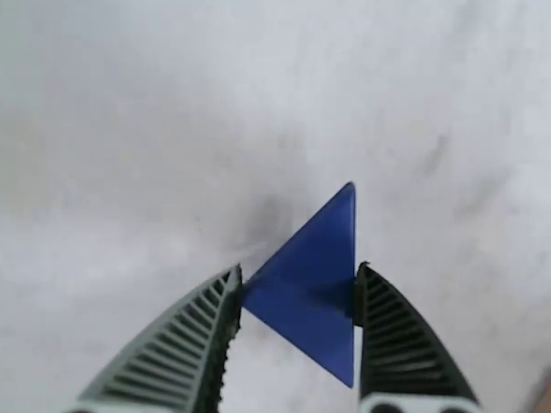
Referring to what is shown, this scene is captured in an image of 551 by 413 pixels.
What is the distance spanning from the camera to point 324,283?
0.383 feet

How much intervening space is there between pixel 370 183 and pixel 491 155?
3.9cm

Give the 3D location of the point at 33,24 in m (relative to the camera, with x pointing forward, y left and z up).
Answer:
(0.110, 0.065, 0.049)

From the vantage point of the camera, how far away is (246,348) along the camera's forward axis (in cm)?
14.7

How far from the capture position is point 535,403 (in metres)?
0.163

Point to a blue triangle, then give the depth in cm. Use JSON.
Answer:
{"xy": [320, 262], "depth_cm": 11.5}

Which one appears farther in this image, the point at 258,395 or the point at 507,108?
the point at 258,395

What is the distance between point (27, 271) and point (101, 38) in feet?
0.254

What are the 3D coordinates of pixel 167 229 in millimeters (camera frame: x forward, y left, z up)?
(131, 35, -7)

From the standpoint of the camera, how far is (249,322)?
0.144 metres

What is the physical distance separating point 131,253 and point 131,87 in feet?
0.171

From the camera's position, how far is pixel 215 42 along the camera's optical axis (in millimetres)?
114

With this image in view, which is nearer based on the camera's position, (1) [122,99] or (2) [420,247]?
(1) [122,99]

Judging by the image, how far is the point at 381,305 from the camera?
0.342ft

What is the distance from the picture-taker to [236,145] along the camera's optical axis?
124 millimetres

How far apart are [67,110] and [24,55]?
1.7 cm

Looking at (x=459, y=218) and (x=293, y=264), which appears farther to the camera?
(x=459, y=218)

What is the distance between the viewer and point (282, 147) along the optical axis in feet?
0.409
